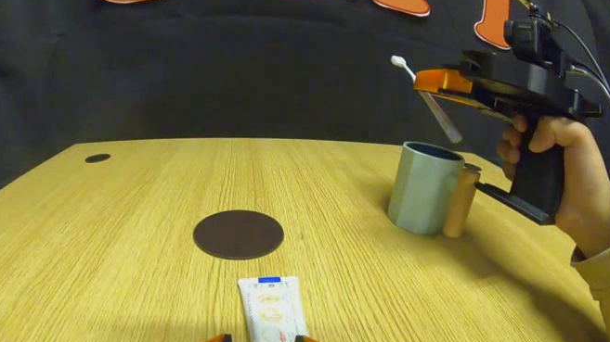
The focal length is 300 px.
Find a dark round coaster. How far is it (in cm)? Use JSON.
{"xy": [238, 234], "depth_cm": 31.9}
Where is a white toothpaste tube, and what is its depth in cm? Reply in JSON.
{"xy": [275, 317], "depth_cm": 19.8}
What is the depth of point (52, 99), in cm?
52.8
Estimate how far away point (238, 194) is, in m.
0.409
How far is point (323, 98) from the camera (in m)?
0.605
